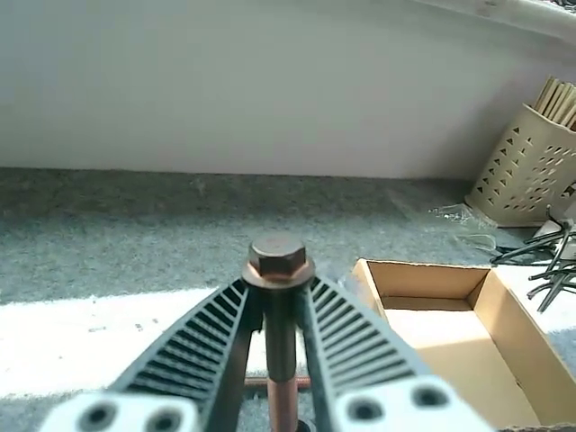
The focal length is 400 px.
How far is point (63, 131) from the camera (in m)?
0.420
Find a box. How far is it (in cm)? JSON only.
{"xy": [421, 281], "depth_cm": 40.4}
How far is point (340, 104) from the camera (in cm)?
50.1
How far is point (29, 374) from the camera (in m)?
0.269
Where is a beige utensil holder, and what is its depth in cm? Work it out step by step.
Location: (529, 167)
Edge pixels: (498, 222), (559, 125)
Apparent span = sqrt((559 - 498)^2 + (222 - 125)^2) = 115 px
True span ≈ 14.9 cm
Distance = focal length * true span / apparent span = 400 * 14.9 / 115 = 51.8 cm
